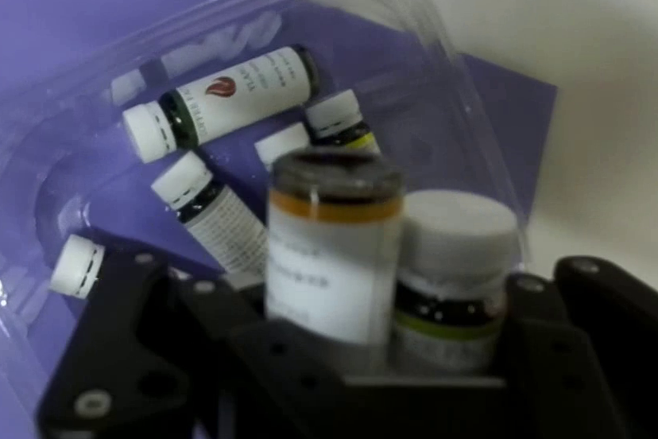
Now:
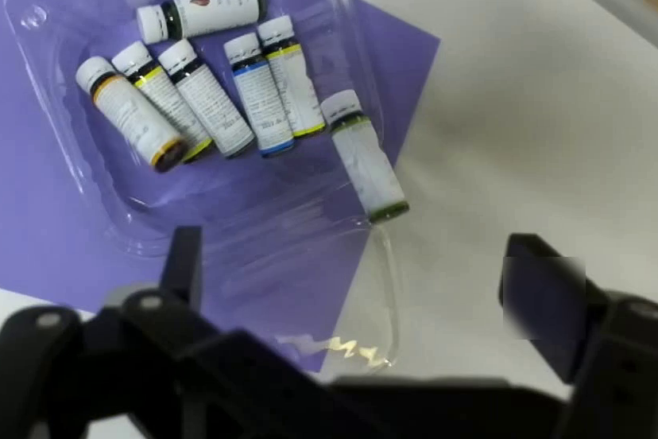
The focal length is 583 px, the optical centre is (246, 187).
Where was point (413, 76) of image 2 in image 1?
[532, 147]
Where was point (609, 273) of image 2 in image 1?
out of view
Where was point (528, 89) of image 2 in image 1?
out of view
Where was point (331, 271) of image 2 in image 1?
out of view
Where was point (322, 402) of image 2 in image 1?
on the gripper
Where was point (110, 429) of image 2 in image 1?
out of view
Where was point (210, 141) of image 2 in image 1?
hidden
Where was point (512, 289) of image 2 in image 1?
on the gripper
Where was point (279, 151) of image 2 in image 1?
hidden
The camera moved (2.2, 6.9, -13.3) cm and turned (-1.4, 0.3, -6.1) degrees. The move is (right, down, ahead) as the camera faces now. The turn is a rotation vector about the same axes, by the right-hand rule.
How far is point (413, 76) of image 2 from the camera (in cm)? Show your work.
Match in image 1: (532, 147)
Lens distortion: small
With the camera's turn undone = (532, 147) rotated by (1.4, -0.3, 6.1) degrees = (532, 163)
Parallax in x = 532 - 413 = 119 px
Pixels from centre = 532 - 246 = 286 px
Depth = (focal length × move right - pixels from centre × move ahead) / parallax = (583 × 2.2 - 286 × (-13.3)) / 119 = (1282.6 - (-3803.8)) / 119 = 5086.4 / 119 = 42.7 cm
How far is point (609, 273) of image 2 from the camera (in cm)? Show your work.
Match in image 1: out of view, so can't triangulate
Estimated depth ≈ 50.3 cm
